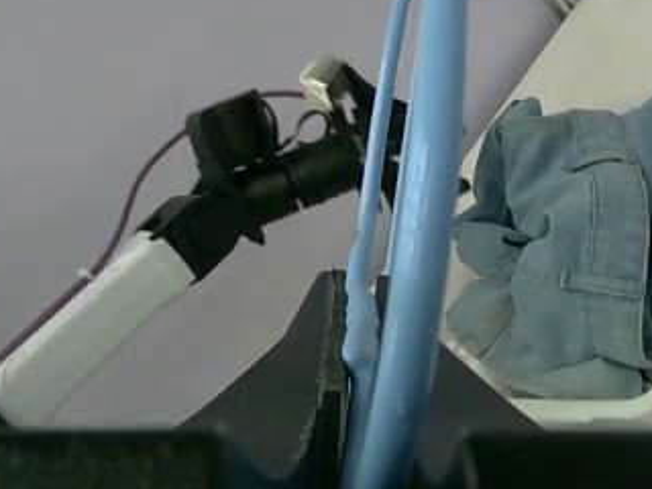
Depth order question: does point (86, 410) come after point (622, 253) going away from the camera? Return a boolean.
=> True
hey which is further back, point (109, 310) or point (41, 88)
=> point (41, 88)
Point (251, 204) — depth, in centimeters? Number only.
=> 70.3
the depth at point (577, 241), in centimeters? Number only.
=> 58.9
Quick one: depth of point (600, 88), in centimeters? Number only.
=> 102.0
Measure how far point (251, 204) and point (577, 241) are from each other. I need it in centimeters. Number only.
=> 28.0
